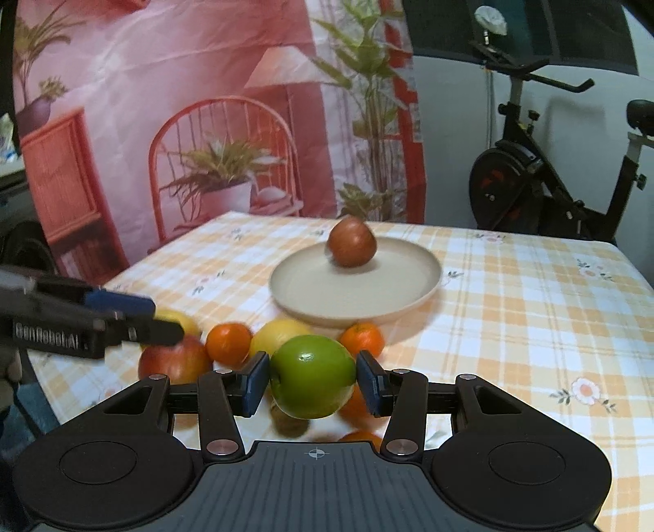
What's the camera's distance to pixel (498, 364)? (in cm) That's 21.7 cm.
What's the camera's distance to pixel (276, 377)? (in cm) That's 13.2 cm.
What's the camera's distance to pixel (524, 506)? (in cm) That's 3.3 cm.
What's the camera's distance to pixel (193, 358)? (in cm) That's 21.6 cm.
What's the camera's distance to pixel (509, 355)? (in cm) That's 22.1 cm.
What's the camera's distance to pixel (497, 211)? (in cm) That's 119.8 cm.
